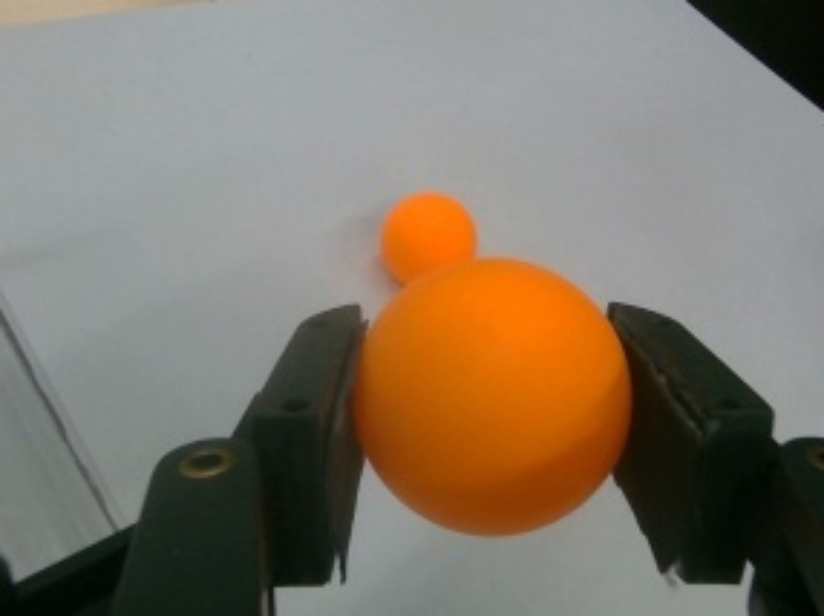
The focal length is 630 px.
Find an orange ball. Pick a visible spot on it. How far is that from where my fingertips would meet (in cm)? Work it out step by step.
Where the fingertips would meet: at (477, 358), depth: about 11.4 cm
Orange ball: at (494, 384), depth: about 6.7 cm
Ahead = object depth - fingertip depth = 6.7 - 11.4 = -4.7 cm
Right of the fingertips: about -0.2 cm
Down from the fingertips: about 0.0 cm
Straight-line distance = sqrt(ahead^2 + right^2 + down^2) = sqrt((-4.7)^2 + (-0.2)^2 + 0.0^2) = 4.7 cm
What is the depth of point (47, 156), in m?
0.25
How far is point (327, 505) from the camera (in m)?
0.07
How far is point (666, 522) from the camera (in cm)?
7.4
